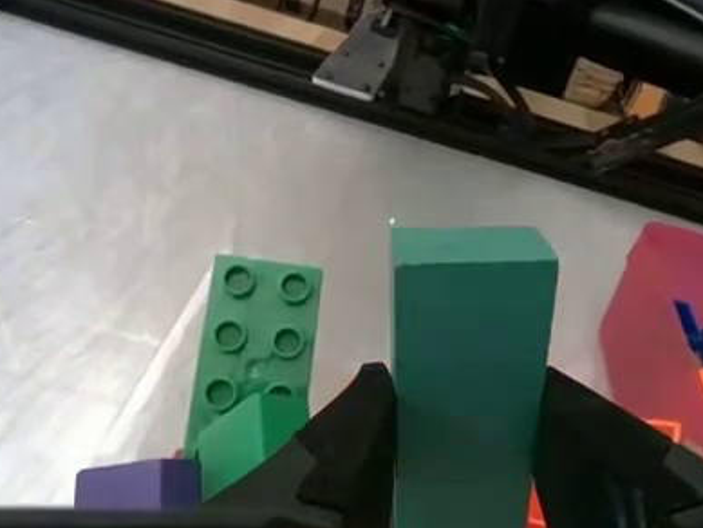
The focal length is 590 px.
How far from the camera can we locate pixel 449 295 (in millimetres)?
91

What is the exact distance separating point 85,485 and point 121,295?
0.167 meters

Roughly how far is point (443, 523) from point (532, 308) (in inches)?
1.85

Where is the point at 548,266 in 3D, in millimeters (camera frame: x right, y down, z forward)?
(31, 0, 89)

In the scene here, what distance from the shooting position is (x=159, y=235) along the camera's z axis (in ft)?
1.067

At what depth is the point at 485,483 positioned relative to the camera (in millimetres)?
104

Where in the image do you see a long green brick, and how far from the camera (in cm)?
[468,369], 9.5 cm

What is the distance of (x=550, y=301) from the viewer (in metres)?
0.091

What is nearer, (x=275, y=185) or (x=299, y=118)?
(x=275, y=185)

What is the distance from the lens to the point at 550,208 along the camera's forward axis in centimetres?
42.4

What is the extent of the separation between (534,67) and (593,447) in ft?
2.393

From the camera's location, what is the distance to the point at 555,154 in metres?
0.449

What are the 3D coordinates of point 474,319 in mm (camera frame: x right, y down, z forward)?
(20, 9, 92)

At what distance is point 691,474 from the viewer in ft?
0.195

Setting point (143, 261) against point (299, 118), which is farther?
point (299, 118)

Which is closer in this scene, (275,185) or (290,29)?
(275,185)

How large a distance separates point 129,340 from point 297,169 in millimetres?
174

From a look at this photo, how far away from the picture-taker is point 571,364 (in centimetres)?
30.9
